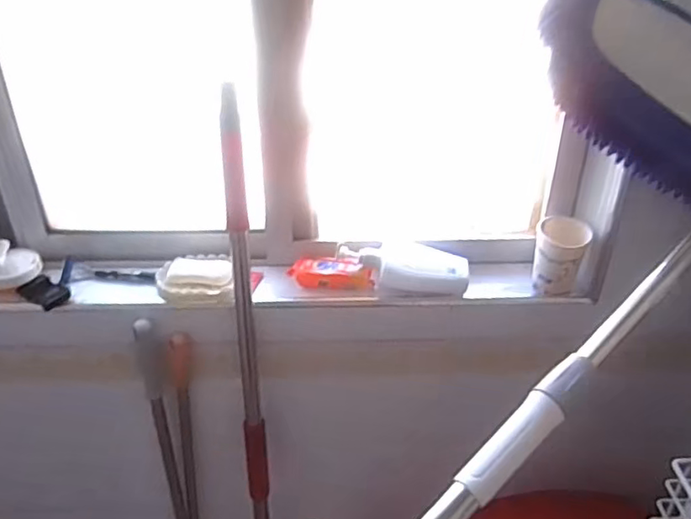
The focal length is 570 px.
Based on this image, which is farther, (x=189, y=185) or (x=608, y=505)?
(x=189, y=185)

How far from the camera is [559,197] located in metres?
0.800

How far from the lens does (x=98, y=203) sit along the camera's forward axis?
0.864 metres

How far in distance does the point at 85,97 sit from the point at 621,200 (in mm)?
755

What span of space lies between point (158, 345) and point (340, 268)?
0.272 m

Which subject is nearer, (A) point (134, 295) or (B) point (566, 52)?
(B) point (566, 52)

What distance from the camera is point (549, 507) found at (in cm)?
87.3

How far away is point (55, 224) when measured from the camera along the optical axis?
824 mm

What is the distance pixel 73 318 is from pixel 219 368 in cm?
71.8

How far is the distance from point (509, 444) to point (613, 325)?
0.150 metres

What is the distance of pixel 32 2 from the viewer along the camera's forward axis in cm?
72.5

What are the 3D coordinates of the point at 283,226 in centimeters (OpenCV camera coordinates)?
(-9.0, -4.8, 81.7)

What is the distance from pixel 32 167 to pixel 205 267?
272 millimetres

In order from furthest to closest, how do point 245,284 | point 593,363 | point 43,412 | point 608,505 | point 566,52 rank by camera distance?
point 43,412, point 608,505, point 245,284, point 566,52, point 593,363

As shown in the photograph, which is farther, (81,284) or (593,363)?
(81,284)

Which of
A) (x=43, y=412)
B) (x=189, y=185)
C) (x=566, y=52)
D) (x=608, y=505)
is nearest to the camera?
(x=566, y=52)

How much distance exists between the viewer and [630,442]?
2.721ft

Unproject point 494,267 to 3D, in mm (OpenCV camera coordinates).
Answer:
(222, 12, 842)

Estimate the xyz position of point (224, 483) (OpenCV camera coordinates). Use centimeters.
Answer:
(-21.7, 39.9, 101.3)

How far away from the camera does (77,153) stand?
2.717 ft

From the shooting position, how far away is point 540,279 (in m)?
0.784

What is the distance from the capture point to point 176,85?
0.911 metres

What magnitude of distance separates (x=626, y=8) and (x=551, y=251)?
308 millimetres
